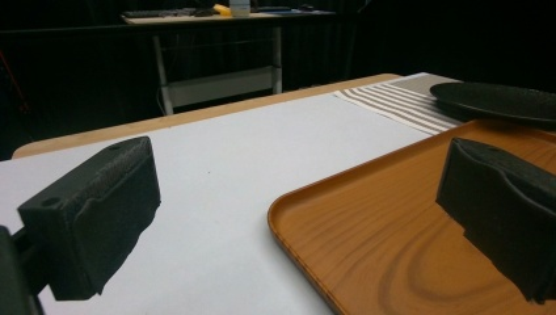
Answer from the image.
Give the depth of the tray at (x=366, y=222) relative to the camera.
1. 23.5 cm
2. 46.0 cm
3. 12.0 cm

1

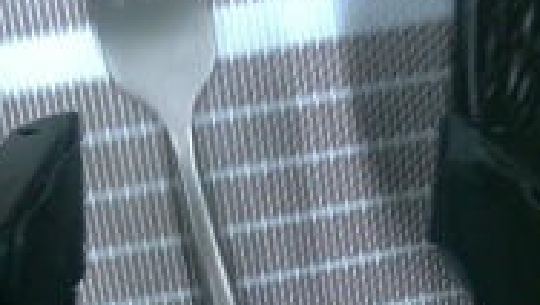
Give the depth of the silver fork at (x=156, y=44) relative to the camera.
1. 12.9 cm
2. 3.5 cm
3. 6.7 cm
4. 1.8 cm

1

